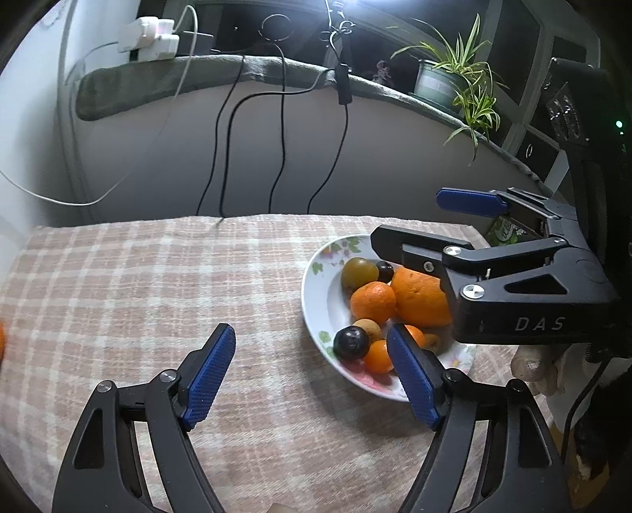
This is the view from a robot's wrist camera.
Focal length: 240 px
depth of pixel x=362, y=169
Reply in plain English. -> 44.1 cm or so.
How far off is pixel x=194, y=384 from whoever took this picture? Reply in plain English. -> Somewhere near 6.9 cm.
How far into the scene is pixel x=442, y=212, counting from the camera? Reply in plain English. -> That's 58.3 cm.
